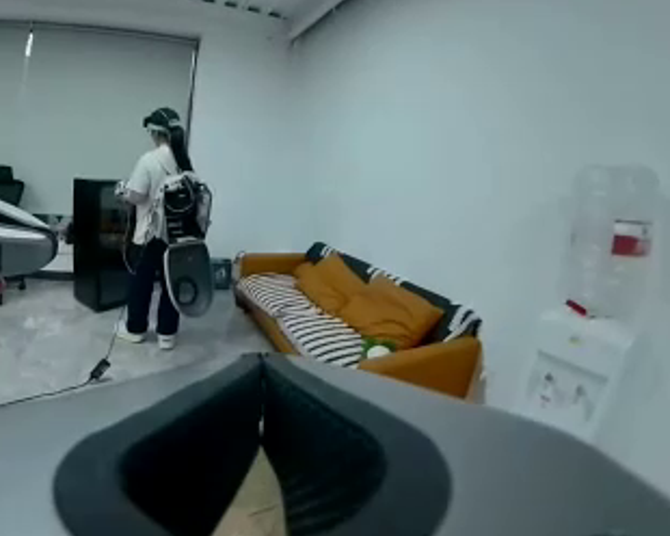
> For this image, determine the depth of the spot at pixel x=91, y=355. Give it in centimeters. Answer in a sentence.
The spot at pixel x=91, y=355 has a depth from the camera of 179.8 centimeters.
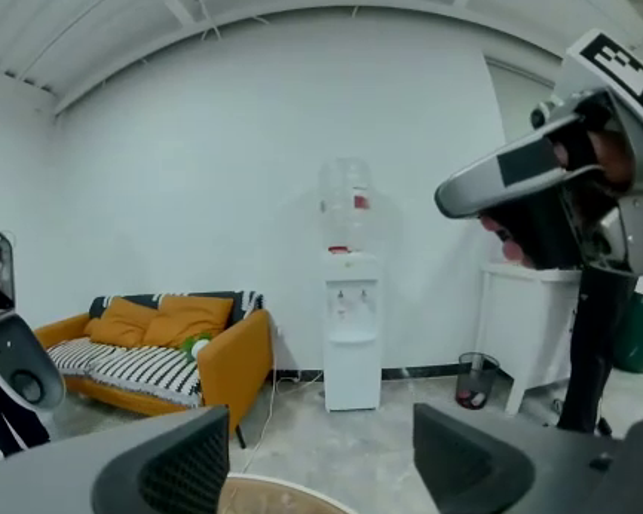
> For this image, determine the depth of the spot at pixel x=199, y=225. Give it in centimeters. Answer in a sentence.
The spot at pixel x=199, y=225 has a depth from the camera of 147.7 centimeters.
